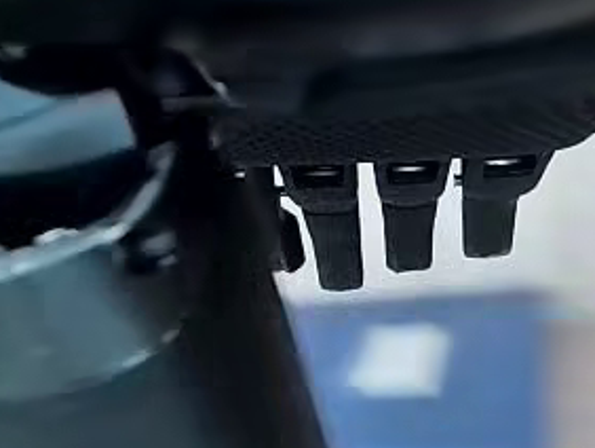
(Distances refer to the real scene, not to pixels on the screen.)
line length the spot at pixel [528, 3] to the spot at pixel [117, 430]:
2 inches
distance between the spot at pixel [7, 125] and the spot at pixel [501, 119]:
2 inches
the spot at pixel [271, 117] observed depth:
3 inches
